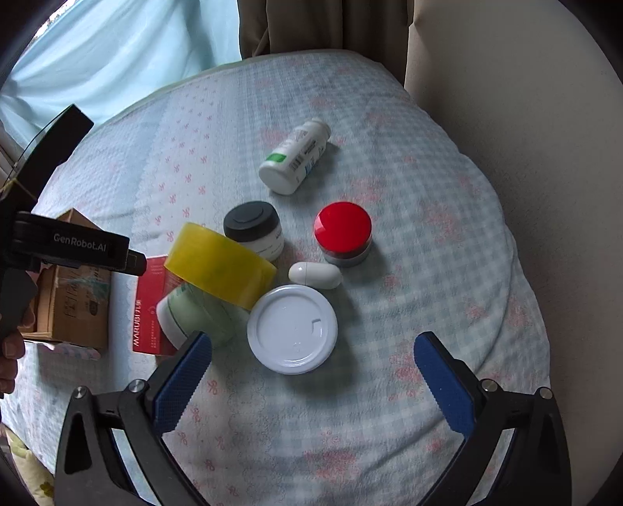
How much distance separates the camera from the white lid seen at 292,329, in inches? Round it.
about 7 inches
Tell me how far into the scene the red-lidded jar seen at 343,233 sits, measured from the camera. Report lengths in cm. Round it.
about 21 centimeters
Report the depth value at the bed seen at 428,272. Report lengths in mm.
about 228 millimeters
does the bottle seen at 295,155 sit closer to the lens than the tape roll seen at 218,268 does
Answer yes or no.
no
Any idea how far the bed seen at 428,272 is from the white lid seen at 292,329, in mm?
about 151 millimeters
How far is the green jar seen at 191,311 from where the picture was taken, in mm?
about 175 millimeters
